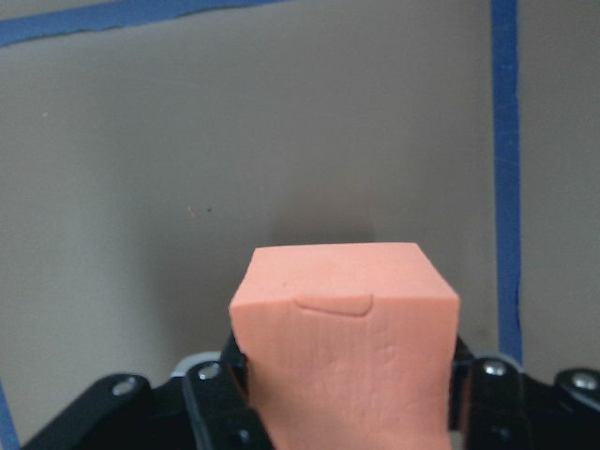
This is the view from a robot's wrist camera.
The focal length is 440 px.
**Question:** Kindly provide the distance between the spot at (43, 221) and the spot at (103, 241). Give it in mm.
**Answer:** About 27 mm

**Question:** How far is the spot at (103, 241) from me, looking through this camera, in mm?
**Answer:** About 187 mm

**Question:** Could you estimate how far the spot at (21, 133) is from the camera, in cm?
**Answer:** About 18.0 cm

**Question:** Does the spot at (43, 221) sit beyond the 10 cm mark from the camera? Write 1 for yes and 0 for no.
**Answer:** 1

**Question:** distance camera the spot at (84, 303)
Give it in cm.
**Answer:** About 19.4 cm

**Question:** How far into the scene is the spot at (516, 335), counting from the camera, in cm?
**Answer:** About 18.5 cm

